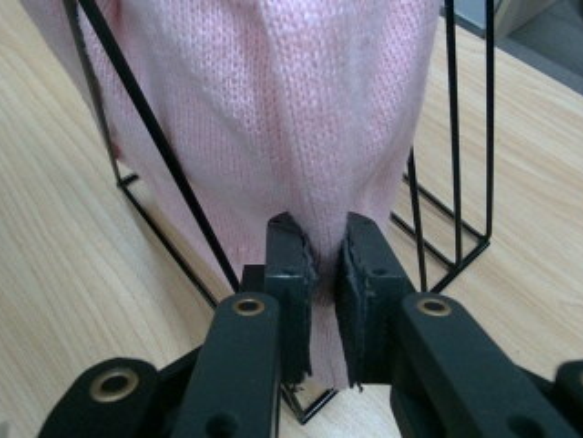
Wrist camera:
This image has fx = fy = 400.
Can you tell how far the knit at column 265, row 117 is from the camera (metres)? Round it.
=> Its depth is about 0.08 metres.
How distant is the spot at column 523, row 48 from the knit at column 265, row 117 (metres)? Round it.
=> My estimate is 1.56 metres.
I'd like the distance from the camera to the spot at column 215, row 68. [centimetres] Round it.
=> Somewhere near 8 centimetres.
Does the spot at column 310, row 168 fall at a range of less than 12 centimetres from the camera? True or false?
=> true
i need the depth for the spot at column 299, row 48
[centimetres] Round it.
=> It's about 7 centimetres away.
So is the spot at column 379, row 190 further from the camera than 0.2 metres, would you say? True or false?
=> false
